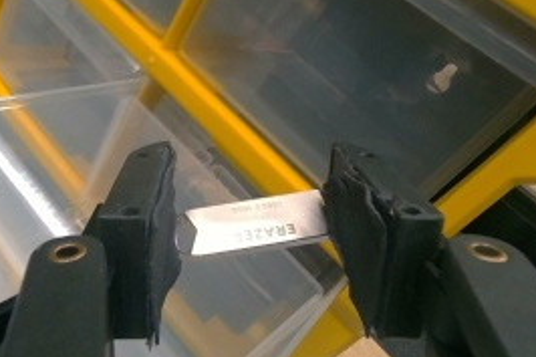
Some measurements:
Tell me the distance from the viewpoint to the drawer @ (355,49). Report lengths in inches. Approximately 5.8 in
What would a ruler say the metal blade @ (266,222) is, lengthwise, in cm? Approximately 3.1 cm
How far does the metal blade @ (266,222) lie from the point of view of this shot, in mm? Approximately 91 mm
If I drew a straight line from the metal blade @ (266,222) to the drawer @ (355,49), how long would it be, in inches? Approximately 3.3 in
